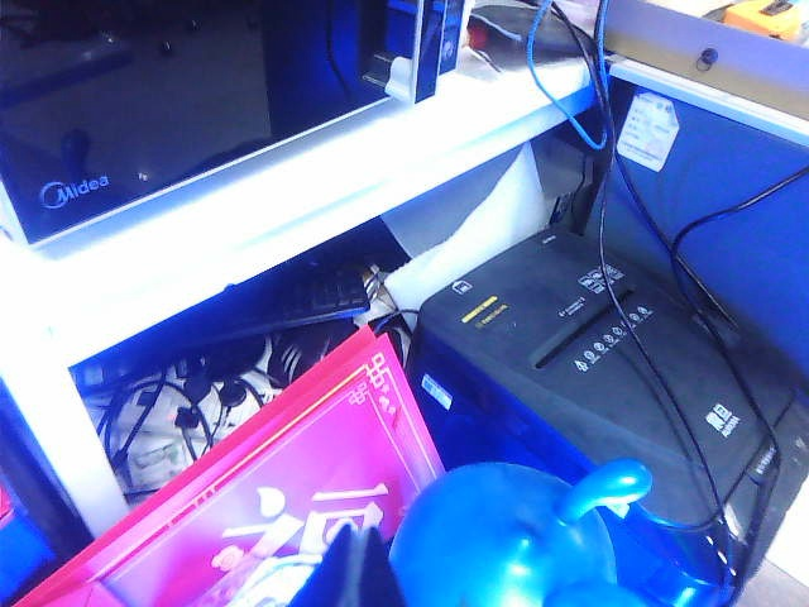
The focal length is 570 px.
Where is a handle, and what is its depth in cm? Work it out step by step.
Location: (622, 481)
Opposite edges: (558, 503), (649, 472)
Span in the image = √((649 - 558)² + (503 - 472)²) = 96 px
Physical span ≈ 7.0 cm
Depth = focal length × physical span / span in the image = 570 × 7.0 / 96 = 41.6 cm
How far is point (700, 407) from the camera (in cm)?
64.9
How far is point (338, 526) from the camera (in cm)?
61.4
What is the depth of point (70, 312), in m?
0.388
